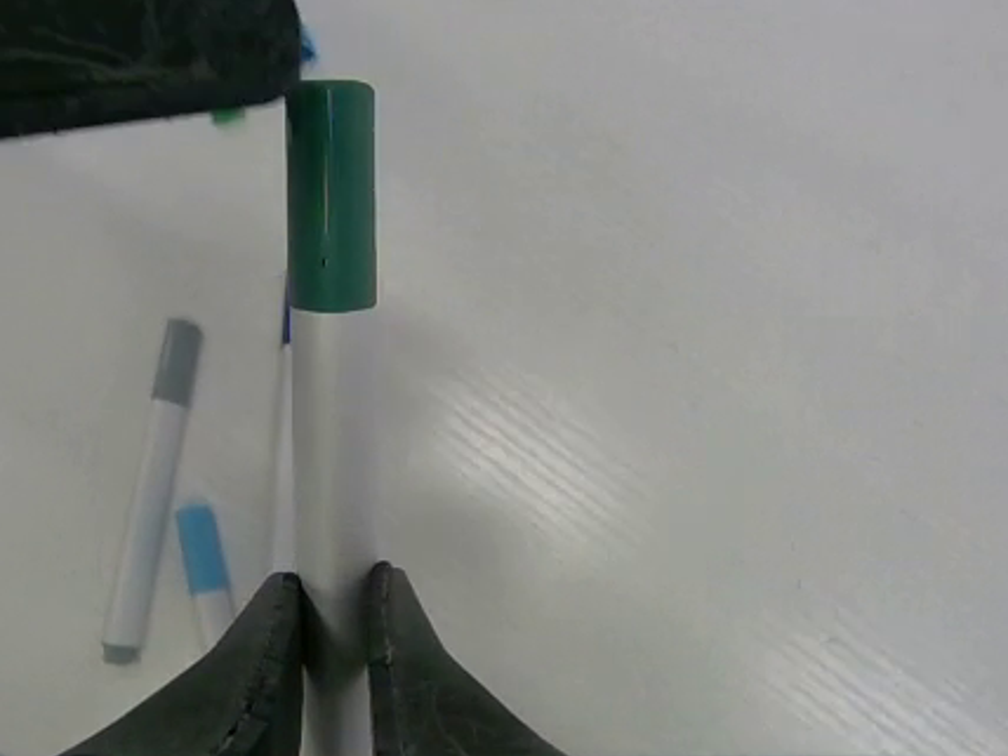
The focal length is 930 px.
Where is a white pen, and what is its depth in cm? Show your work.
Location: (123, 637)
Endpoints: (119, 660), (187, 320)
Span in the image = √((187 - 119)² + (660 - 320)²) = 347 px
True span ≈ 12.1 cm
Depth = focal length × true span / span in the image = 930 × 12.1 / 347 = 32.4 cm
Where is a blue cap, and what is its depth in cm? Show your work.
Location: (196, 526)
Endpoints: (192, 504), (209, 589)
Span in the image = √((209 - 192)² + (589 - 504)²) = 87 px
True span ≈ 3.0 cm
Depth = focal length × true span / span in the image = 930 × 3.0 / 87 = 32.1 cm
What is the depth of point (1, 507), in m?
0.34
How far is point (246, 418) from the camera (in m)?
0.33
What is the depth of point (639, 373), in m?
0.30
